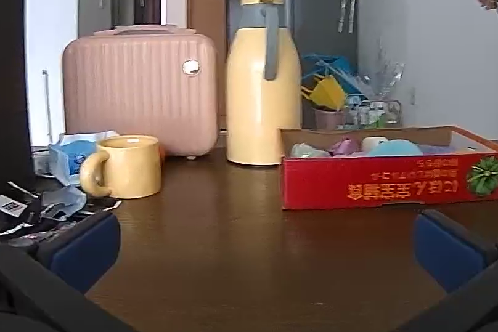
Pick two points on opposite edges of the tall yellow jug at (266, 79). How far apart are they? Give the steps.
True size ≈ 13.1 cm
Opposite edges: (227, 79), (300, 79)
Apparent size = 300 - 227 = 73 px
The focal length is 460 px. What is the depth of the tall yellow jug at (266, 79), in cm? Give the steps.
Distance = focal length × true size / apparent size = 460 × 13.1 / 73 = 82.5 cm
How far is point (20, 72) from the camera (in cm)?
60.7
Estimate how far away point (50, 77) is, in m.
2.841
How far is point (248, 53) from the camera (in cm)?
79.9
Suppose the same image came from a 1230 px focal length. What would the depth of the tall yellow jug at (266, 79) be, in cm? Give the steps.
Distance = focal length × true size / apparent size = 1230 × 13.1 / 73 = 220.7 cm
